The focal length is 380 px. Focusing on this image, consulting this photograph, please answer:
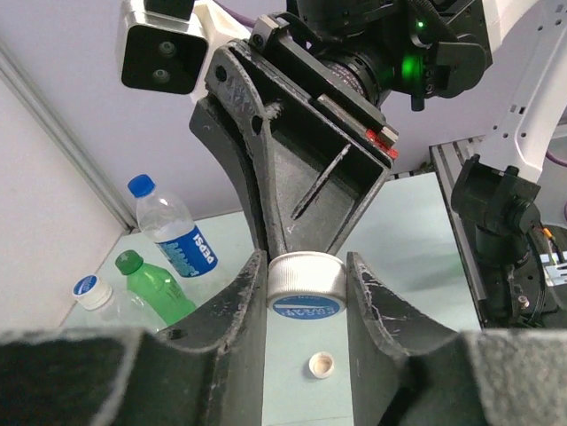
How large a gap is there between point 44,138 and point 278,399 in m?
0.696

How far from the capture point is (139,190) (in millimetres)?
510

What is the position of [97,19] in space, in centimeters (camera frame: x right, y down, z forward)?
(-31.7, -33.0, 67.9)

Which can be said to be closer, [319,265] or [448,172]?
[319,265]

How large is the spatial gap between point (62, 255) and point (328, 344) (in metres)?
0.583

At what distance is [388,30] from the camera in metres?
0.252

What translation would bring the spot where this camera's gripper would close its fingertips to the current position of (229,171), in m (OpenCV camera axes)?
(-0.039, -0.040, 0.053)

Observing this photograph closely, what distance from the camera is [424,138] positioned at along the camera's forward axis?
734 mm

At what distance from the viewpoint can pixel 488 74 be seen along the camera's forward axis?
2.091 ft

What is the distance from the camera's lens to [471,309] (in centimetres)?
45.2

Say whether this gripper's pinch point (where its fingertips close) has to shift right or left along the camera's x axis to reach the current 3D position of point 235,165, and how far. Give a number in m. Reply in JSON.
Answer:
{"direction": "left", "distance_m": 0.035}

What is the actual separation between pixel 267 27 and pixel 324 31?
0.065m

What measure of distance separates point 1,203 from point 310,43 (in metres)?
0.687

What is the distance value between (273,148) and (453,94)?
0.164m

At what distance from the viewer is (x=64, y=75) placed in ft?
2.474

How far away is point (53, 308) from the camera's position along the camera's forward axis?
74.9 centimetres

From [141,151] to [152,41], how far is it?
26.80 inches

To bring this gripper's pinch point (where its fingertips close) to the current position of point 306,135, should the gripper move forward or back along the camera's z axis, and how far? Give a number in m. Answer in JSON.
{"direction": "forward", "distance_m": 0.038}

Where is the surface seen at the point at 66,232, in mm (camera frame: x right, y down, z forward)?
(-437, 39, 809)

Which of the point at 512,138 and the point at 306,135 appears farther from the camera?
the point at 512,138

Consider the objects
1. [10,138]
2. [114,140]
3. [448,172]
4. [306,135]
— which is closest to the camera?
[306,135]

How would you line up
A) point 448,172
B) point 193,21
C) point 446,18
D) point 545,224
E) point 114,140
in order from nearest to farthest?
point 193,21
point 446,18
point 545,224
point 448,172
point 114,140

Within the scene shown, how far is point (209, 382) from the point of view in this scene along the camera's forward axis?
5.3 cm

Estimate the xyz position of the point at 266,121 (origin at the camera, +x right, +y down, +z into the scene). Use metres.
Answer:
(-0.007, -0.041, 0.172)

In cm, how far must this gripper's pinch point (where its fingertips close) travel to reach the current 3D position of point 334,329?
38.6

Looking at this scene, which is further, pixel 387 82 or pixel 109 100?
pixel 109 100

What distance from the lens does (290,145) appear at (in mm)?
185
